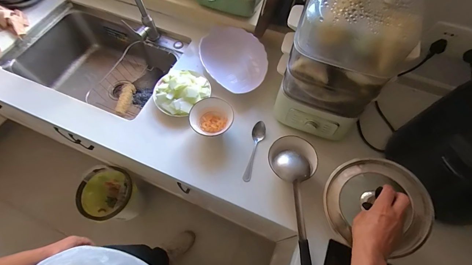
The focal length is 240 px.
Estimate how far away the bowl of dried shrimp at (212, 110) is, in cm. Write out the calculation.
Edge pixels: (188, 116), (234, 116)
Actual span ≈ 13.1 cm
Span in pixels = 234 - 188 = 46 px
Depth = focal length × actual span / span in pixels = 240 × 13.1 / 46 = 68.3 cm
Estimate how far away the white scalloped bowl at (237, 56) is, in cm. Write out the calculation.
Edge pixels: (200, 60), (267, 60)
Actual span ≈ 22.1 cm
Span in pixels = 267 - 200 = 67 px
Depth = focal length × actual span / span in pixels = 240 × 22.1 / 67 = 79.2 cm
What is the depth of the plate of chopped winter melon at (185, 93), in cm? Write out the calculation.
Edge pixels: (152, 93), (211, 93)
Actual span ≈ 17.6 cm
Span in pixels = 211 - 152 = 59 px
Depth = focal length × actual span / span in pixels = 240 × 17.6 / 59 = 71.6 cm
